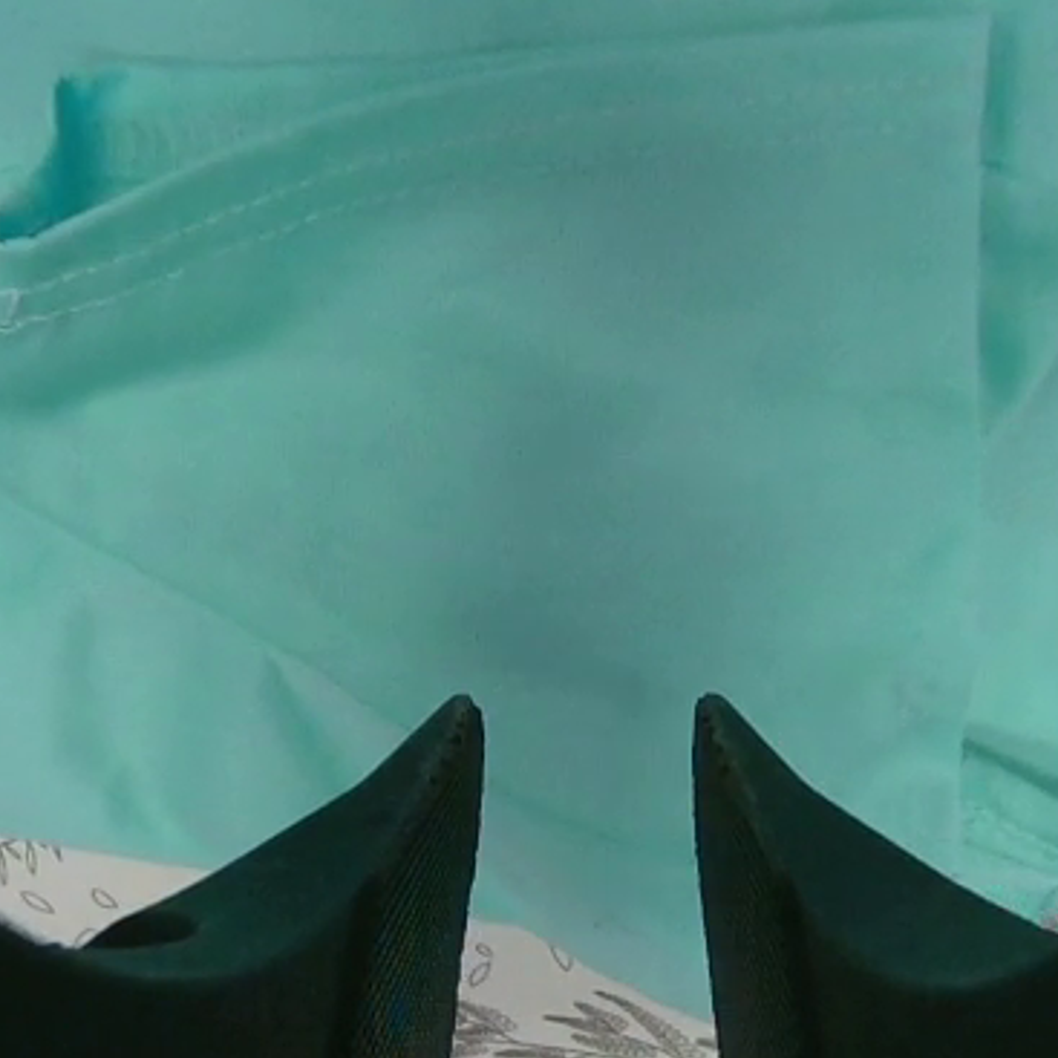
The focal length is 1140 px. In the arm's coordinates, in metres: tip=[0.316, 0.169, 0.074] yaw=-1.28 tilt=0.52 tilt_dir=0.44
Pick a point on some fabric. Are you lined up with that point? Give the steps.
Fabric: at (641, 301)
Where the gripper would land: (615, 564)
Gap right in the image: about 0.005 m
Gap up in the image: about 0.047 m
Image right, in the arm's axes = (cos(yaw), sin(yaw)) = (cos(-1.28), sin(-1.28)) = (0.287, -0.958)
Image up, in the arm's axes = (-sin(yaw), cos(yaw)) = (0.958, 0.287)
Move = gap right * image right + gap up * image up = 0.005 * (0.287, -0.958) + 0.047 * (0.958, 0.287) = (0.046, 0.009) m
Goal = tip + move = (0.316, 0.169) + (0.046, 0.009) = (0.362, 0.178) m
Distance to move = sqrt(0.046^2 + 0.009^2) = 0.047 m
Lined up (within 0.02 m)? 0.047 >= 0.02, so no
